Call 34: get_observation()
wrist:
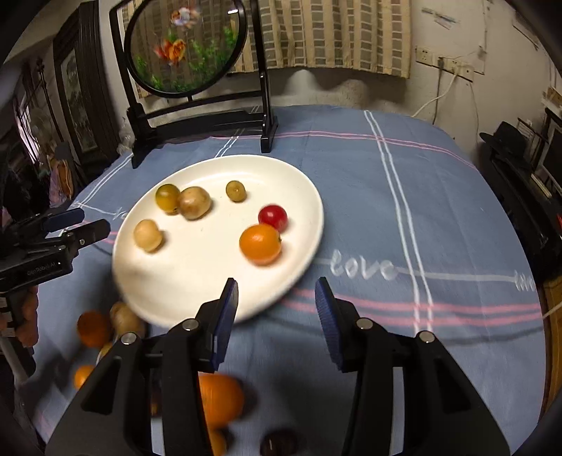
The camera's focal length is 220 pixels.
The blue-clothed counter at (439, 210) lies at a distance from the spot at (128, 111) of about 660 millimetres.
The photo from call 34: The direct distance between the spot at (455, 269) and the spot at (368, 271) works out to 106 millimetres.
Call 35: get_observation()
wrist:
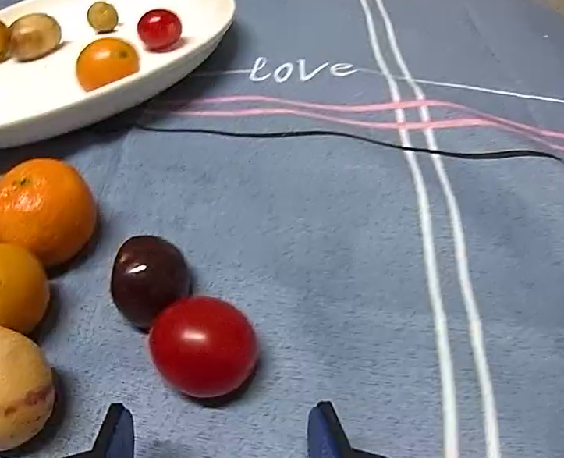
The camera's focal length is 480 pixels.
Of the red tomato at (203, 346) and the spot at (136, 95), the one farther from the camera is the spot at (136, 95).
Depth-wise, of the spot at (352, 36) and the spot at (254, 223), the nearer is the spot at (254, 223).
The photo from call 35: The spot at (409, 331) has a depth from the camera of 161 millimetres.
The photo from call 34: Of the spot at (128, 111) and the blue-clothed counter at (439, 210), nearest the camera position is the blue-clothed counter at (439, 210).
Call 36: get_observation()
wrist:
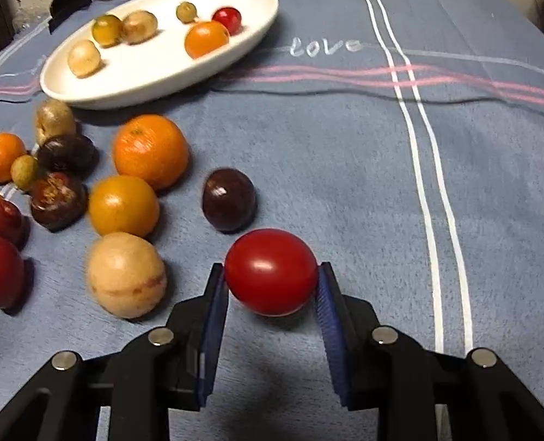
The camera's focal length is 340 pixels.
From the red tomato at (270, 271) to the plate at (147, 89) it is 178 millimetres.
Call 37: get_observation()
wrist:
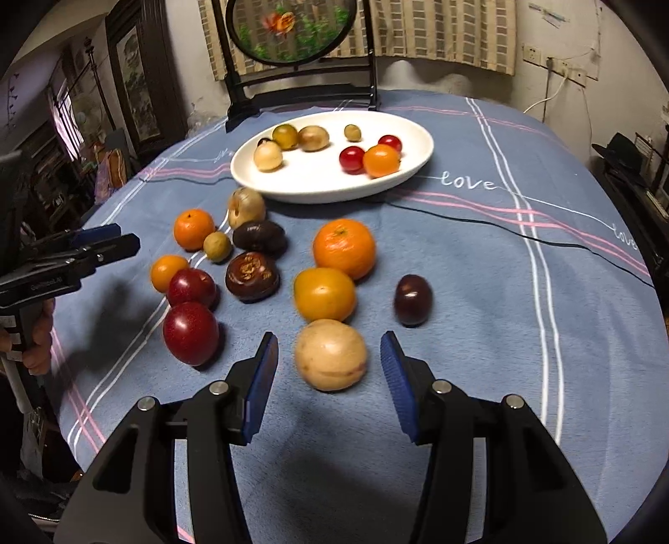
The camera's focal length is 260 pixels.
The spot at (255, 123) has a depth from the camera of 480 millimetres.
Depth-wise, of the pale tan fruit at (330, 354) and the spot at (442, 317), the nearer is the pale tan fruit at (330, 354).
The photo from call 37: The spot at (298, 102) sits 503 millimetres from the camera.
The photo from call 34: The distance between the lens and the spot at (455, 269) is 170 millimetres.
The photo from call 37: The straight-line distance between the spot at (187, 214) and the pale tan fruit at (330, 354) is 206 millimetres.
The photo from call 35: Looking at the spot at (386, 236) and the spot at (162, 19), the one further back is the spot at (162, 19).
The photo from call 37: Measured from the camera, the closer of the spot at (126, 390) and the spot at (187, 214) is the spot at (126, 390).
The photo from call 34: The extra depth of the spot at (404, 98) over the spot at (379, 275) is 570 millimetres.
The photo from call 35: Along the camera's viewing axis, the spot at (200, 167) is 222 millimetres out.
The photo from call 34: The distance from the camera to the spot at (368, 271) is 192 millimetres.
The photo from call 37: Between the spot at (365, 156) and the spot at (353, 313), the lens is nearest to the spot at (353, 313).
